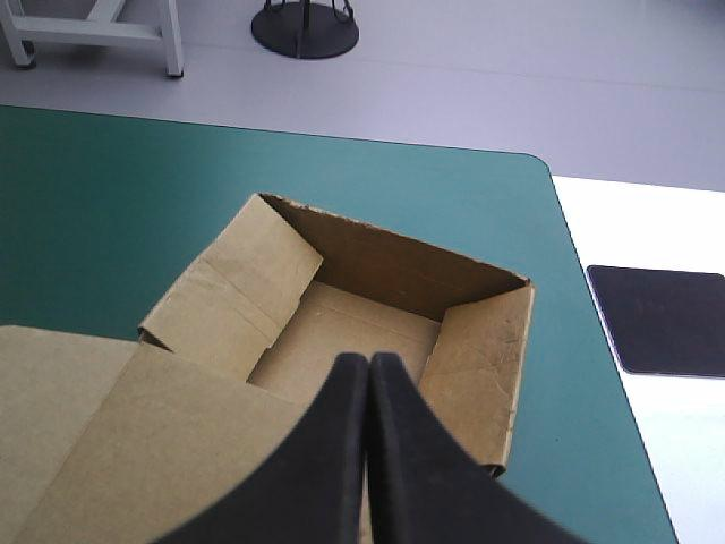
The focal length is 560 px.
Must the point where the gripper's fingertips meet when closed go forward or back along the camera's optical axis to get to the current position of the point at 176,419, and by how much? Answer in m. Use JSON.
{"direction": "forward", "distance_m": 0.276}

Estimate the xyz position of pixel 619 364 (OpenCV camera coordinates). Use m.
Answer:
(0.275, 0.126, 0.601)

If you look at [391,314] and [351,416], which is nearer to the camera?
[351,416]

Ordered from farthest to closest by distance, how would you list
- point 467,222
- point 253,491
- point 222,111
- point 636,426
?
point 222,111 → point 467,222 → point 636,426 → point 253,491

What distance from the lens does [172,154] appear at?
734 mm

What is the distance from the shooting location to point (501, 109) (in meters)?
2.400

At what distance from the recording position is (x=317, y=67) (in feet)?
8.173

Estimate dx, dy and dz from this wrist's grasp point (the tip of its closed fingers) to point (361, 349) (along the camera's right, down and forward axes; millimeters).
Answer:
(-1, 72, 440)

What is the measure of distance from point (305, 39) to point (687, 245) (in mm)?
2195

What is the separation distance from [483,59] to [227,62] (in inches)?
46.72

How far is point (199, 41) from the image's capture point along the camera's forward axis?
2.542 meters

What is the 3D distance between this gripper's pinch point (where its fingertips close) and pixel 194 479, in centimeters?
30.0

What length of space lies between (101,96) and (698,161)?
2.375m

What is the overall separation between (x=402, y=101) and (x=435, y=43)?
543 millimetres

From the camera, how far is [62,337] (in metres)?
0.429

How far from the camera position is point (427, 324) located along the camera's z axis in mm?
591

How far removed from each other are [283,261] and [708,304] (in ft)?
1.667

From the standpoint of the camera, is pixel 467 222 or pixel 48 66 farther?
pixel 48 66

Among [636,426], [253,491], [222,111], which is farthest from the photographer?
[222,111]

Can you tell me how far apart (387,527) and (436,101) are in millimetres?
2443

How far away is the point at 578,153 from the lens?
7.340 feet

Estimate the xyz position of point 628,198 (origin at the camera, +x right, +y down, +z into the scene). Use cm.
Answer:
(37.1, -6.5, 78.5)

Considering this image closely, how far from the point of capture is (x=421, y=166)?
0.774 meters

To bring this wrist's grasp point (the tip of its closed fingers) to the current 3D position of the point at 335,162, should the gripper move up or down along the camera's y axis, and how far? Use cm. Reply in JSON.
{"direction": "up", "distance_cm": 14.5}

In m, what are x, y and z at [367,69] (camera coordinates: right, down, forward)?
(0.028, -0.790, 2.516)

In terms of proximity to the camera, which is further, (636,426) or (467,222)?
(467,222)

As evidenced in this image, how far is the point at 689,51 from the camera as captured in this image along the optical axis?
2908mm
